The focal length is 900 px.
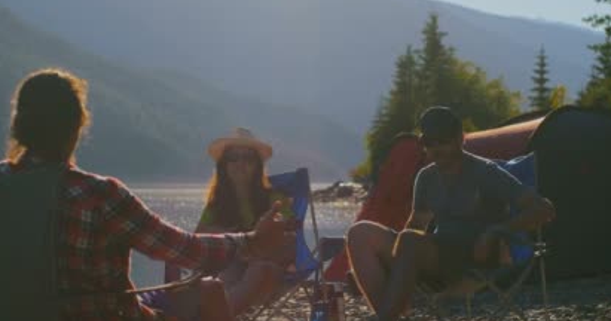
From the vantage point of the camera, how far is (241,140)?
5.79 m

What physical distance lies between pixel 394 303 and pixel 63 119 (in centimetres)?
220

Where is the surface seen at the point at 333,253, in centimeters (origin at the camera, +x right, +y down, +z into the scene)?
(18, 60, 579)

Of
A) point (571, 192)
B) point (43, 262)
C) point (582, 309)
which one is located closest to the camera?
point (43, 262)

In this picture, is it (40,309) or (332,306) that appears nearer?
(40,309)

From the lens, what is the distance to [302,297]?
9053 millimetres

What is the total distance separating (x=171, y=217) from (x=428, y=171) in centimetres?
3255

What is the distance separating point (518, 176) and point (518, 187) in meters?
0.61

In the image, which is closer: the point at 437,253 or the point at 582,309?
the point at 437,253

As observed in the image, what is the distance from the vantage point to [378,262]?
4845mm

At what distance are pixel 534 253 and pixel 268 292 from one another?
4.88ft

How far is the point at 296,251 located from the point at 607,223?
12.4ft

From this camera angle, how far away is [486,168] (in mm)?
4904

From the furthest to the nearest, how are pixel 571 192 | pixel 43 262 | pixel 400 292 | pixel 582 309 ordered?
pixel 571 192 > pixel 582 309 > pixel 400 292 > pixel 43 262

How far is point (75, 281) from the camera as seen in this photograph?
112 inches

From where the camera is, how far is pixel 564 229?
824 centimetres

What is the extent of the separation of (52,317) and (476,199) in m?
2.78

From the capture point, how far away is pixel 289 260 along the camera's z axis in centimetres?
561

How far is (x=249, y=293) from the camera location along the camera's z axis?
4911mm

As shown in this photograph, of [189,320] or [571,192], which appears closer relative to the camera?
[189,320]

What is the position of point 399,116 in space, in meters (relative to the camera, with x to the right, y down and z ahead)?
(4.94, -2.32, 47.63)

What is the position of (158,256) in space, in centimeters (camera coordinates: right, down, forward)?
(-49, 32, 295)

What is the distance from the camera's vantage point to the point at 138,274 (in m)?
19.0
